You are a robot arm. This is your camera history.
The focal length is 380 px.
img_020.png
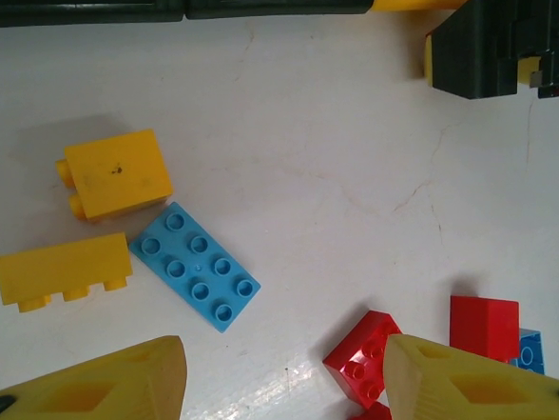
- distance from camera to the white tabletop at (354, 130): 259 mm
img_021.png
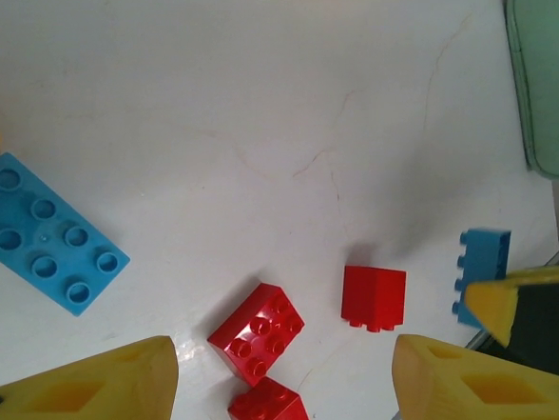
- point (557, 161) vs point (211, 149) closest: Point (211, 149)
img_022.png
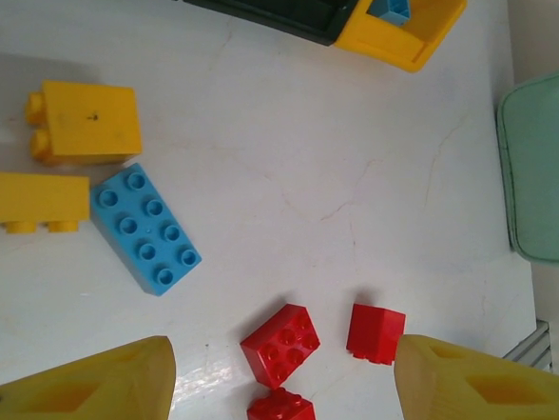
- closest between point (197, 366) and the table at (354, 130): Point (197, 366)
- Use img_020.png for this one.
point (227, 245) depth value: 212 mm
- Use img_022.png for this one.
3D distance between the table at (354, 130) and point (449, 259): 206 mm
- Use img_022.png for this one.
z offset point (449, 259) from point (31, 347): 260 mm
